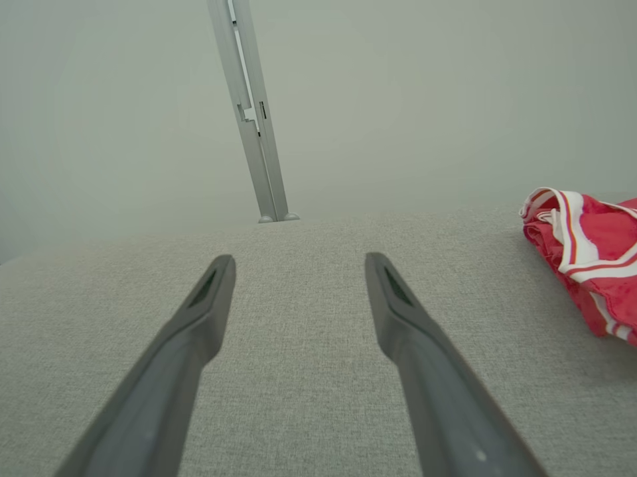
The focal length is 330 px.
Now determine: the spot at pixel (356, 176) or the garment located at (627, 265), which is farther from the camera?
=> The spot at pixel (356, 176).
Tell me the distance from the viewpoint to the spot at pixel (525, 334).
=> 24.2 cm.
Camera-to-spot at pixel (461, 150) range?
=> 68.8 cm.
Which would the camera see as farther away: the spot at pixel (302, 430) or the spot at pixel (308, 90)?
=> The spot at pixel (308, 90).
depth from camera for the spot at pixel (357, 44)
=> 61.1 cm.
